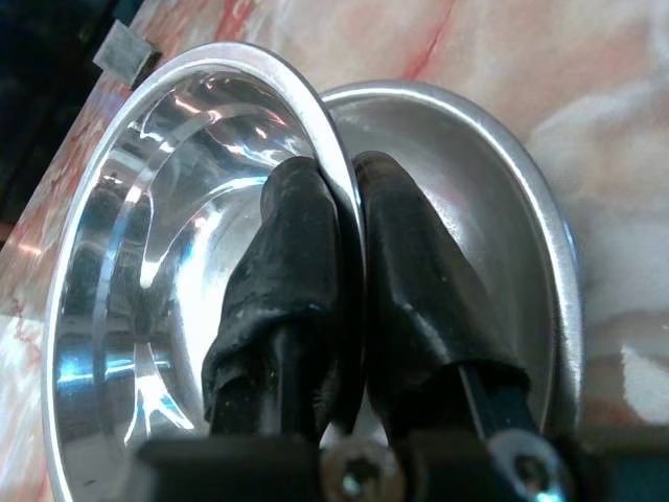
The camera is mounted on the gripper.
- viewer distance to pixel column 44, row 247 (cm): 52.4
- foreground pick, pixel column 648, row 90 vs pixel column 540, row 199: pixel column 540, row 199
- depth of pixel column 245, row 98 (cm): 12.4
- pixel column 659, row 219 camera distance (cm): 10.9
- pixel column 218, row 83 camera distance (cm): 12.2
